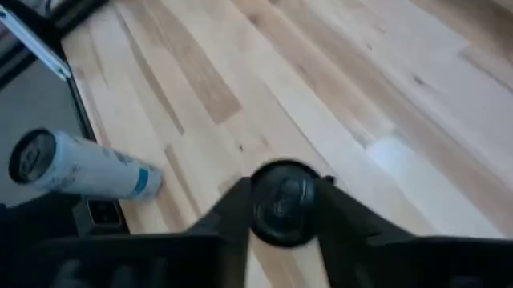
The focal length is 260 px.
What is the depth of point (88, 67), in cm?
49.5
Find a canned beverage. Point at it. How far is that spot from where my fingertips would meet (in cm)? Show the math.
Where the fingertips would meet: pixel (285, 190), depth ≈ 10.9 cm
Canned beverage: pixel (59, 162), depth ≈ 23.7 cm
Forward = object depth − fingertip depth = 23.7 − 10.9 = 12.8 cm
Right of the fingertips ≈ -19.7 cm
Down from the fingertips ≈ -0.3 cm
Total distance = √(forward² + right² + down²) = √(12.8² + (-19.7)² + (-0.3)²) = 23.5 cm
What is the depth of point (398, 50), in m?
0.322
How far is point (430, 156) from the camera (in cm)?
27.9
